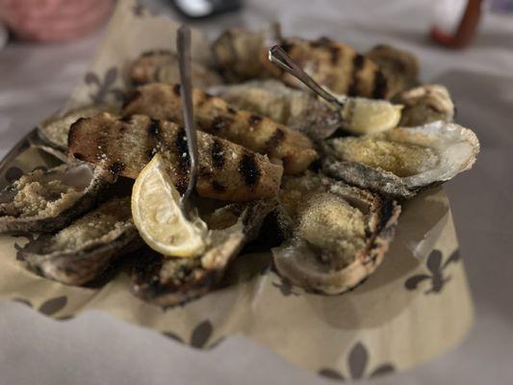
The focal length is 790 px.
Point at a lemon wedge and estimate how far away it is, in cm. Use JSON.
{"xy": [165, 215], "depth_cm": 45.3}
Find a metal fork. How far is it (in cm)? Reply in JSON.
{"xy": [188, 112], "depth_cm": 46.8}
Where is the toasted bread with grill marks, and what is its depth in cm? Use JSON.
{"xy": [170, 141], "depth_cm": 50.1}
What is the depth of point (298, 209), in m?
0.489
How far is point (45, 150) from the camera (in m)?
0.541
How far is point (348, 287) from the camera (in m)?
0.445
